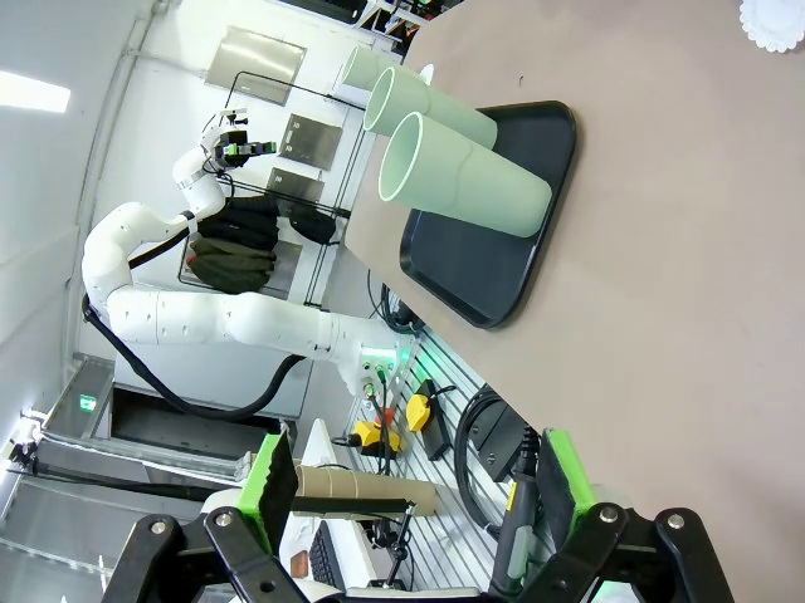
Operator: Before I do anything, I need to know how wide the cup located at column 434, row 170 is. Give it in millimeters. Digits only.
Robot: 73
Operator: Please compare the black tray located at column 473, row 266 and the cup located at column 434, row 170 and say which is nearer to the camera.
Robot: cup
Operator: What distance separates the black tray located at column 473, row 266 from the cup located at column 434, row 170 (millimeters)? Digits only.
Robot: 199
